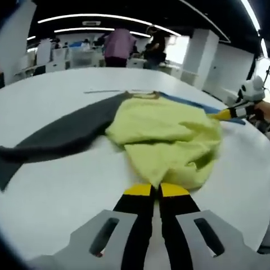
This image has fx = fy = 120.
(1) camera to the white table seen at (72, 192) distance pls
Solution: It's 12.8 cm away.
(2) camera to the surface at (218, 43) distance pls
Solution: It's 279.9 cm away.
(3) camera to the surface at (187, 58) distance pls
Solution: It's 353.2 cm away.
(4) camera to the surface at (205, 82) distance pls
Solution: It's 396.6 cm away.
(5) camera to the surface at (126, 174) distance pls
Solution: It's 16.1 cm away.
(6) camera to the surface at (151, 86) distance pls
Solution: It's 52.6 cm away.
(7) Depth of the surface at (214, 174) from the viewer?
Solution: Looks like 16.5 cm.
